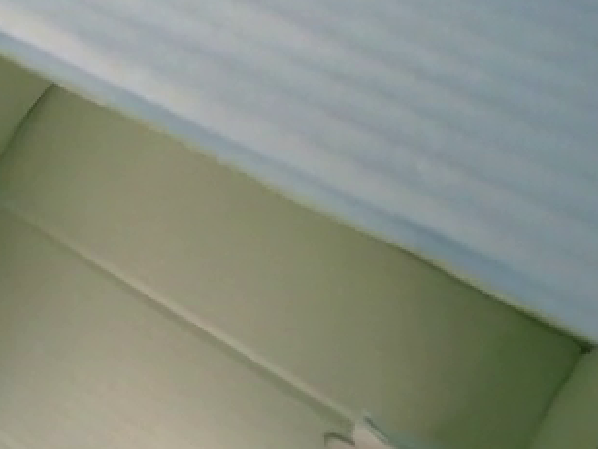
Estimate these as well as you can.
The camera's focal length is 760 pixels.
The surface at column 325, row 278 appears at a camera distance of 0.174 m.
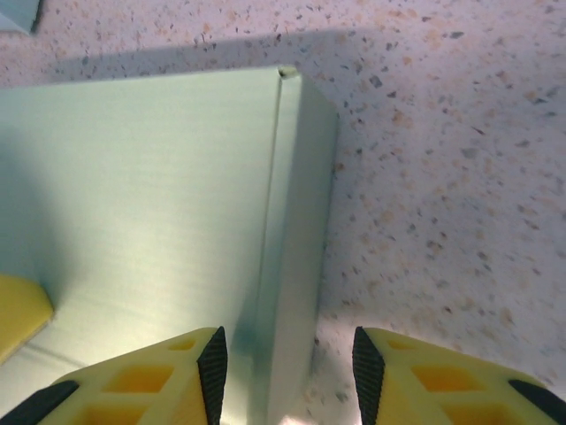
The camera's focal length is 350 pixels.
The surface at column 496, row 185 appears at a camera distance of 0.107 m.
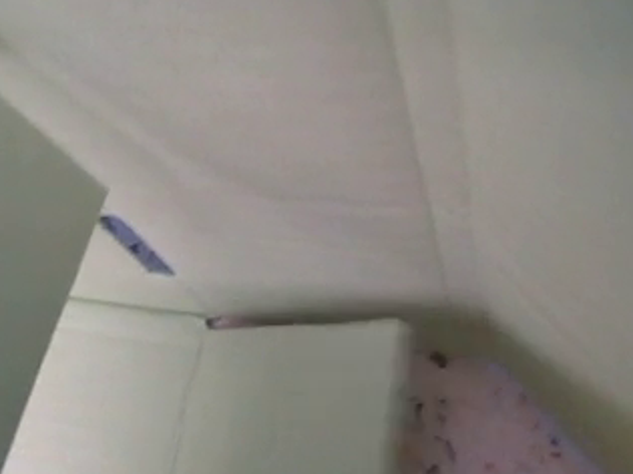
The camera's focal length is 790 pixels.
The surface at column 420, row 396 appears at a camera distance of 0.116 m.
